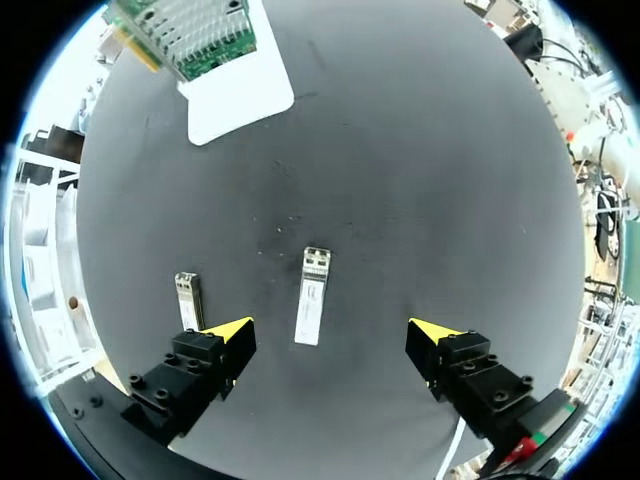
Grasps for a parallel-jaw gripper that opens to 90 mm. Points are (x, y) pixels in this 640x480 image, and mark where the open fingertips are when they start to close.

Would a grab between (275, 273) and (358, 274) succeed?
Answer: Yes

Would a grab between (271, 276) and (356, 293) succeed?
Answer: Yes

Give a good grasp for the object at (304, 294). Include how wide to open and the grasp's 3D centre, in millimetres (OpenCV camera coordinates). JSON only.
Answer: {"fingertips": [[264, 298], [361, 306]], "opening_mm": 58, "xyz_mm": [-10, 34, 120]}

